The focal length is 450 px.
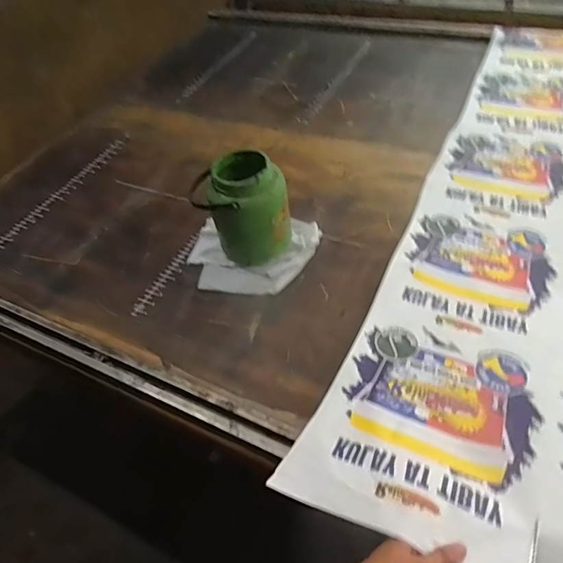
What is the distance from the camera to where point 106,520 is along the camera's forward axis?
172.9cm

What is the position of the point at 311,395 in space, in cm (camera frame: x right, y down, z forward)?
(5.4, 20.2, 79.0)

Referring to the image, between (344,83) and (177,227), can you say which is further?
(344,83)

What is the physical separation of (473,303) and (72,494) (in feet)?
5.51

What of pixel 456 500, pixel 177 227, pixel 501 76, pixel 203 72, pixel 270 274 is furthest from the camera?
pixel 203 72

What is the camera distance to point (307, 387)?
2.637 ft

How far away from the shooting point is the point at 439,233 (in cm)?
100.0

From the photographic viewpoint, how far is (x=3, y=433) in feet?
6.88

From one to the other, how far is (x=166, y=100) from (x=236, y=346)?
1082mm

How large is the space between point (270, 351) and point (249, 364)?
46mm

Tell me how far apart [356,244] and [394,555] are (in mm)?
675

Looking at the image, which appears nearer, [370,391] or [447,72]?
[370,391]

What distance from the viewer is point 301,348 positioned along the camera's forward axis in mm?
858

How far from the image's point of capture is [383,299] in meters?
0.87

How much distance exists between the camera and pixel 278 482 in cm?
59.5

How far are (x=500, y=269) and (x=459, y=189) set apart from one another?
282 millimetres

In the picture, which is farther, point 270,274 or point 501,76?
point 501,76

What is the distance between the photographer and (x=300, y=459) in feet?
2.04

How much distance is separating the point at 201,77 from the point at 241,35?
0.979 feet

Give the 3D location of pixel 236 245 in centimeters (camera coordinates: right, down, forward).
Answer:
(-9.6, -7.7, 95.5)

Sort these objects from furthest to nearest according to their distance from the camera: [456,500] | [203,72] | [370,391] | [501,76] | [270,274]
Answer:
1. [203,72]
2. [501,76]
3. [270,274]
4. [370,391]
5. [456,500]

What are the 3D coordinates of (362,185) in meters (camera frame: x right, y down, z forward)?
(0.219, -0.259, 1.200)

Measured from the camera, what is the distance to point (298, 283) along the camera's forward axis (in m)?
0.96
